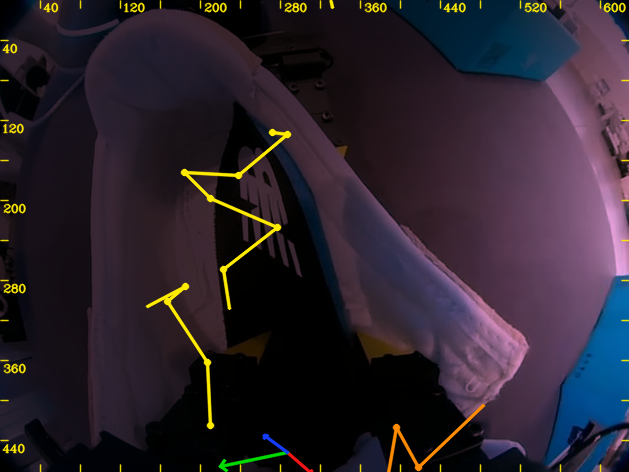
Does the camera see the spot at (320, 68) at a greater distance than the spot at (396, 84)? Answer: no
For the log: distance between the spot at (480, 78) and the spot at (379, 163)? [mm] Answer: 206 millimetres
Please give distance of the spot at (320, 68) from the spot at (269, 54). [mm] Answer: 28 millimetres
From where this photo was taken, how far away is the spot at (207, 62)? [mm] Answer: 47 millimetres
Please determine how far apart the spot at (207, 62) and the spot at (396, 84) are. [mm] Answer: 176 millimetres
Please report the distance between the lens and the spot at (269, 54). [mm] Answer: 94 millimetres
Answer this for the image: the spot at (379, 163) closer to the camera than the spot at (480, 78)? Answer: yes
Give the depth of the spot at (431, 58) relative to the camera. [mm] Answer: 178 millimetres
